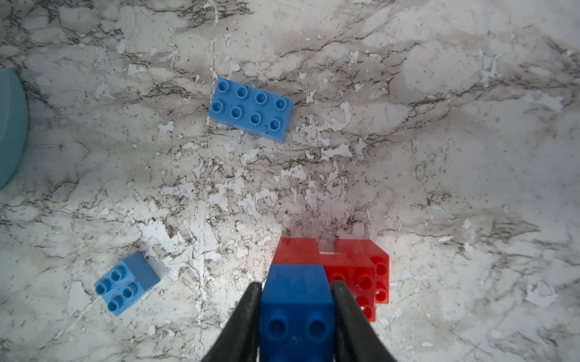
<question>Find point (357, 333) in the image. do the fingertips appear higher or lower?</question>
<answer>higher</answer>
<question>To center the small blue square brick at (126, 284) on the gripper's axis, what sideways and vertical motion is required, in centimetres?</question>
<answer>13.7 centimetres left, 5.8 centimetres down</answer>
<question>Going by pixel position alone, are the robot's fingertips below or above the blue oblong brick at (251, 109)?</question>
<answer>below</answer>
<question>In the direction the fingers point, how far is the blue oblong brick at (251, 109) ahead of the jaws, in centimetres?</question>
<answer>10.8 centimetres</answer>
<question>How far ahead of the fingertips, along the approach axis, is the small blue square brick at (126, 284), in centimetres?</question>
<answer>5.0 centimetres</answer>
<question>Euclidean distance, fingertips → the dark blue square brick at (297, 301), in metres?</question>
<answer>0.023 metres</answer>
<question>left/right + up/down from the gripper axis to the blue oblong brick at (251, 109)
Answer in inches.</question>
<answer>1.3 inches left, 2.4 inches up</answer>
